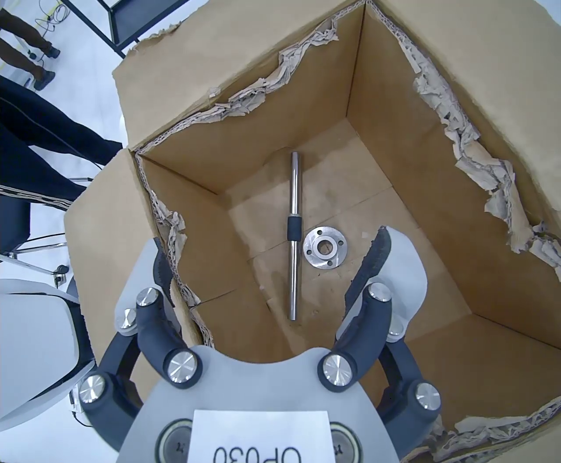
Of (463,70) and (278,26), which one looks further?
(278,26)

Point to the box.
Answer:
[416,174]

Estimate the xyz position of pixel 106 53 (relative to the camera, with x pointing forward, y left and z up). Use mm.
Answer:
(1442, 1147, 1288)

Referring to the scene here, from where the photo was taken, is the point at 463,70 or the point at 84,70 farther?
the point at 84,70

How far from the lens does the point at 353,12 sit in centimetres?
15.1

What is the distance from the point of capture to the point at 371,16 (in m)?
0.146

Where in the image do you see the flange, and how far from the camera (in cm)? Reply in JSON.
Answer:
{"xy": [325, 248], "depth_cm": 30.0}

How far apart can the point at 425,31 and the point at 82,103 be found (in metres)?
2.137

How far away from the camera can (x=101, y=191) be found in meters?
0.202

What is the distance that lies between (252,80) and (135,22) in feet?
3.977

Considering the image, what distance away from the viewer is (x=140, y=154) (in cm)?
20.2

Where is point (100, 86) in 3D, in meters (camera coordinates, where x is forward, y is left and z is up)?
(1.434, 1.167, 1.019)

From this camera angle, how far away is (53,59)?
1.649 meters

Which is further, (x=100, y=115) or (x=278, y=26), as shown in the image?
(x=100, y=115)

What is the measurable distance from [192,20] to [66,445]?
2077mm

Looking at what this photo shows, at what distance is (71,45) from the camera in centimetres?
158.3

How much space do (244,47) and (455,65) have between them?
15.9 centimetres

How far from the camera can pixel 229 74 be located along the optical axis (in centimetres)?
17.5

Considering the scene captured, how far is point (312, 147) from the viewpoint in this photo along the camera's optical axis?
0.321 metres

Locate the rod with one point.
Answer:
[295, 218]
